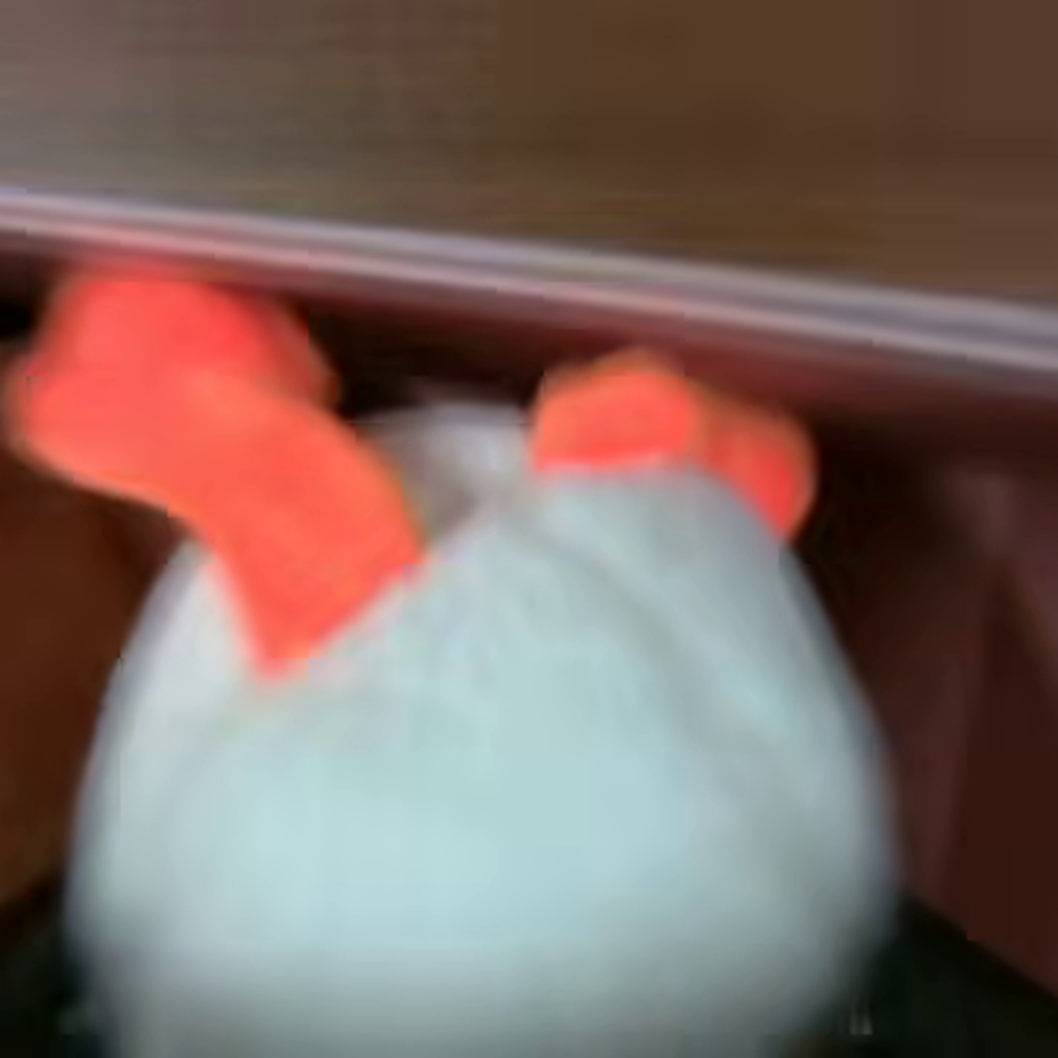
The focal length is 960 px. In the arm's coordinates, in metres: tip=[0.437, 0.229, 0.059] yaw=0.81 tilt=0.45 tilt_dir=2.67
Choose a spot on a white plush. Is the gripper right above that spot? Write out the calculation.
White plush: pixel (483, 768)
Going straight down, the gripper lands at: (486, 875)
Offset right in the image ≈ 0.003 m
Offset up in the image ≈ 0.015 m
Image right, in the arm's axes = (cos(yaw), sin(yaw)) = (cos(0.81), sin(0.81)) = (0.689, 0.724)
Image up, in the arm's axes = (-sin(yaw), cos(yaw)) = (-0.724, 0.689)
Move = offset right × image right + offset up × image up = 0.003 × (0.689, 0.724) + 0.015 × (-0.724, 0.689) = (-0.009, 0.013) m
Goal = tip + move = (0.437, 0.229) + (-0.009, 0.013) = (0.428, 0.242) m
Distance to move = √((-0.009)² + 0.013²) = 0.016 m
Lined up (within 0.02 m)? 0.016 < 0.02, so yes
